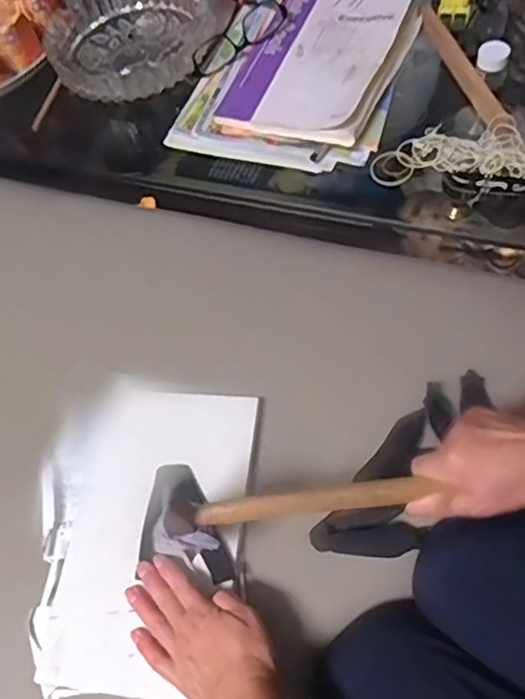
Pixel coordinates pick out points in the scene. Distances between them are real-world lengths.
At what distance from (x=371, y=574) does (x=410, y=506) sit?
0.095m

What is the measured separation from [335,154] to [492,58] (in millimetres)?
213

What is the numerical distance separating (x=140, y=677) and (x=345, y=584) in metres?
0.192

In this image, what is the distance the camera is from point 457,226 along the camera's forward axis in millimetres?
834

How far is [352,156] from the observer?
27.89 inches

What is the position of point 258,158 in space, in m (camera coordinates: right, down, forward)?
(-0.004, -0.216, 0.716)

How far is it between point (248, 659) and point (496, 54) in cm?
70.0

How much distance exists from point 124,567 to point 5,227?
21.80 inches

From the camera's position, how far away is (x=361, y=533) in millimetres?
513

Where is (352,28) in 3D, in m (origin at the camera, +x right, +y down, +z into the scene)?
(0.112, -0.390, 0.785)

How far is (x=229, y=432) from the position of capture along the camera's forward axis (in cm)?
59.0

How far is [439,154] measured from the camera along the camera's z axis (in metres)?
0.692

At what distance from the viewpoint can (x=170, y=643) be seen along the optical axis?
471mm

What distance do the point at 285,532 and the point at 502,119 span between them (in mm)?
505

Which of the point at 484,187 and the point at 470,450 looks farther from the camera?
the point at 484,187

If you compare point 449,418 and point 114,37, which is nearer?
point 449,418

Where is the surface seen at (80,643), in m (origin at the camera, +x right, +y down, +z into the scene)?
(-0.160, 0.260, 0.497)

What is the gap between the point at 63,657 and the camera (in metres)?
0.492

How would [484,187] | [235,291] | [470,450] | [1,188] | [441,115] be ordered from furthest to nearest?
[441,115] > [1,188] > [235,291] > [484,187] > [470,450]

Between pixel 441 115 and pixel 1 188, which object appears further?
pixel 441 115

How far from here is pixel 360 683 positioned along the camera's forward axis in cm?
42.5

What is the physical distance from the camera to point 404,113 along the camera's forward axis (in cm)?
120.3

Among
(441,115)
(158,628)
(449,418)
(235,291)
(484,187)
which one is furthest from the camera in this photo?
(441,115)
